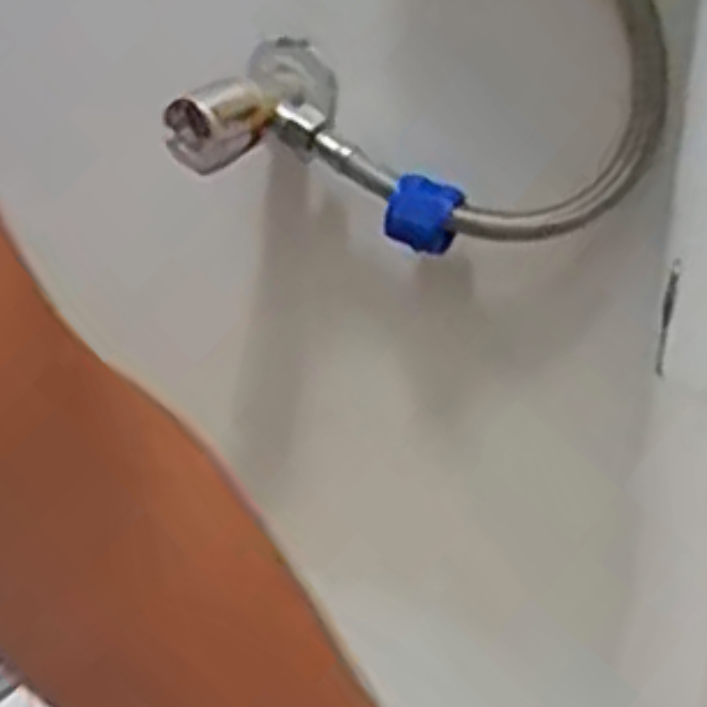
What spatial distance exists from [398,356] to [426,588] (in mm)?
112

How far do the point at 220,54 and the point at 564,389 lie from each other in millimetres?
298

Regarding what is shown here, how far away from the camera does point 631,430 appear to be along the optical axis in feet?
1.72

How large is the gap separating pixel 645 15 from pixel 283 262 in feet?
0.72

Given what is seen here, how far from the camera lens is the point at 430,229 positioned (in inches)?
20.72

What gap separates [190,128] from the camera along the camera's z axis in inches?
21.16

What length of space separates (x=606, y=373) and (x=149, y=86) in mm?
352

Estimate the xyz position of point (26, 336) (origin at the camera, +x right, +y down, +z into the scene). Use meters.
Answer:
(-0.083, -0.004, 0.325)

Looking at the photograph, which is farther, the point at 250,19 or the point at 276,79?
the point at 250,19

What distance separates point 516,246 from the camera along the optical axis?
1.794 feet

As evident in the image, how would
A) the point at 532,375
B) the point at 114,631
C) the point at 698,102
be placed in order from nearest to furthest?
the point at 114,631
the point at 698,102
the point at 532,375

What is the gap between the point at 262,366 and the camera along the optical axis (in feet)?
2.13

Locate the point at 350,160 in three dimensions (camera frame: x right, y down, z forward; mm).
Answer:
(-1, -82, 549)

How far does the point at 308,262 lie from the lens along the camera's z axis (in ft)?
2.02

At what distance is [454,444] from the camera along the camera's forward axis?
0.59 meters

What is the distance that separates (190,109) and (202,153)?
0.88 inches

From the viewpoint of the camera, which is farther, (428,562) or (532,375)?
(428,562)

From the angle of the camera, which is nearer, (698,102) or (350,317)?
(698,102)

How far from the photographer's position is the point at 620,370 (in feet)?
1.72

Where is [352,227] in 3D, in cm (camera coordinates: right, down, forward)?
(-0.1, -5.8, 59.5)

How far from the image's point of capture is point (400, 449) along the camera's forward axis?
61.5 cm

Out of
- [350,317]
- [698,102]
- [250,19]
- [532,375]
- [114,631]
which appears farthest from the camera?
[250,19]

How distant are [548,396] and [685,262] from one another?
4.94 inches
